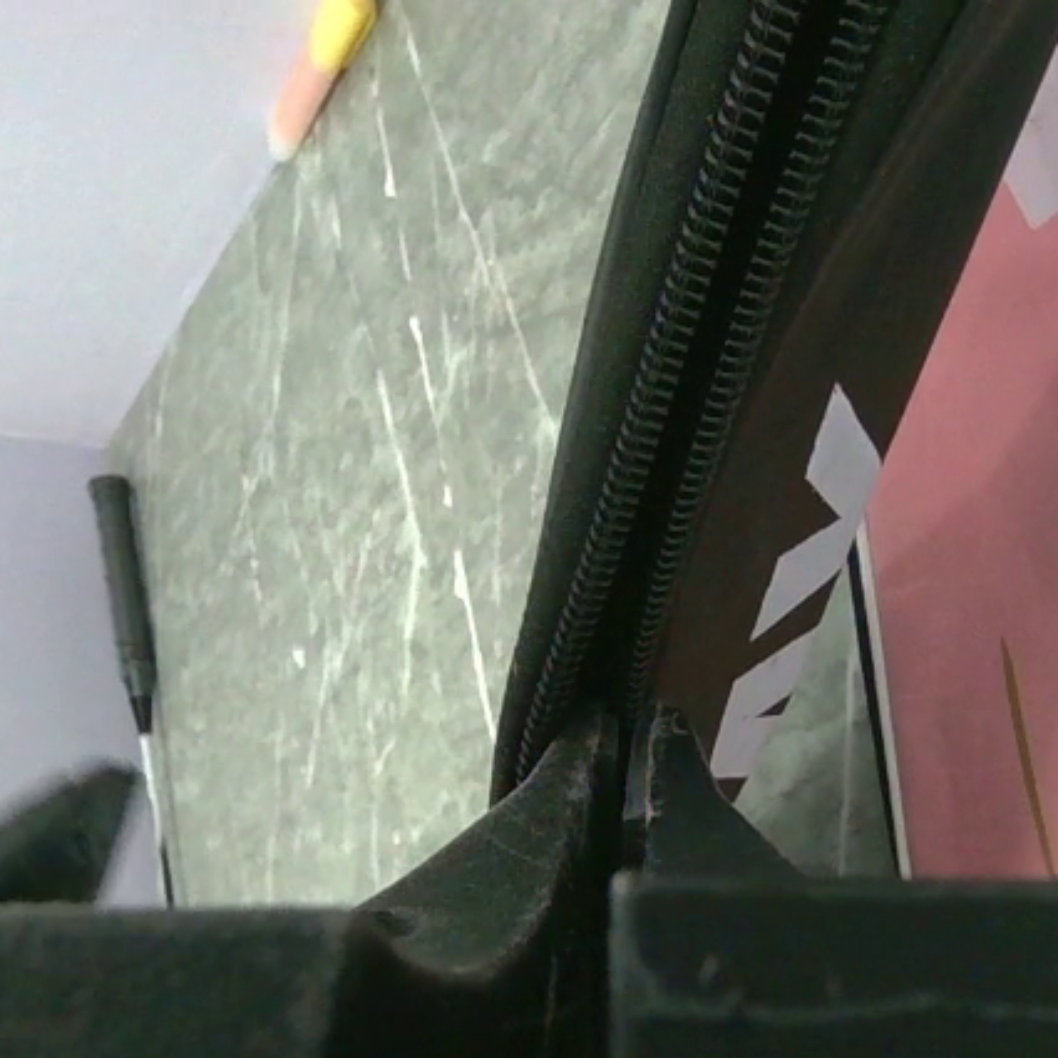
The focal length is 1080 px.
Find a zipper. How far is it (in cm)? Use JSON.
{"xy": [776, 150], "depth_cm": 9.7}
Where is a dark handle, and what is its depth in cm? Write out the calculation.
Location: (110, 490)
Opposite edges: (107, 474), (151, 711)
Span in the image = √((151 - 107)² + (711 - 474)²) = 241 px
Real span ≈ 18.3 cm
Distance from the camera = focal length · real span / span in the image = 1080 · 18.3 / 241 = 82.0 cm
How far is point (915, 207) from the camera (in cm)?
12.2
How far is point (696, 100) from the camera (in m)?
0.098
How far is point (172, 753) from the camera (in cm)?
76.0
